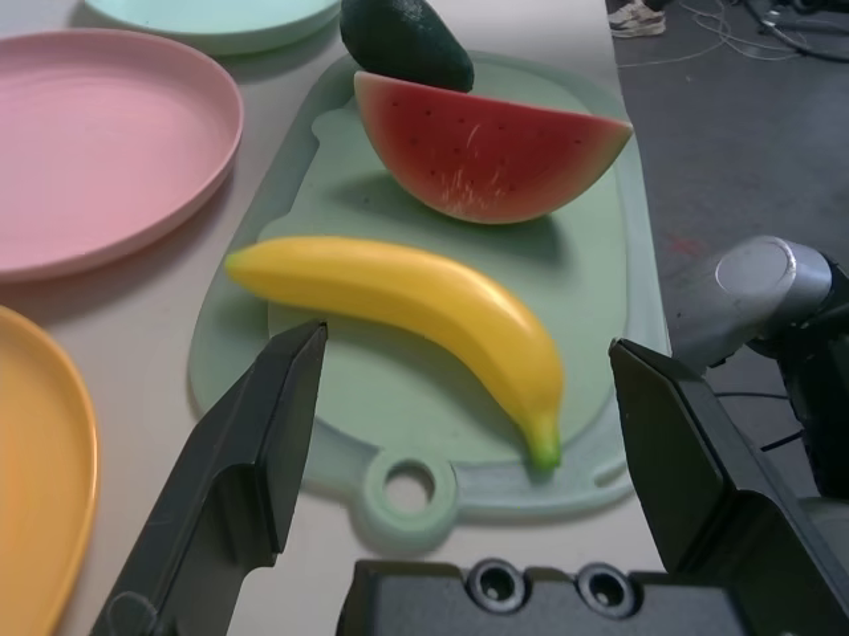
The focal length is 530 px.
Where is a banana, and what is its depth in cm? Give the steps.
Position in the image: (413, 298)
Opposite edges: (291, 237), (561, 400)
Apparent size = sqrt((561 - 291)**2 + (400 - 237)**2) = 315 px
Real size ~ 14.1 cm
Distance = focal length * real size / apparent size = 530 * 14.1 / 315 = 23.7 cm
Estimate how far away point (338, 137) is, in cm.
33.0
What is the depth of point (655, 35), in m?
2.065
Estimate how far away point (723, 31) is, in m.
2.085
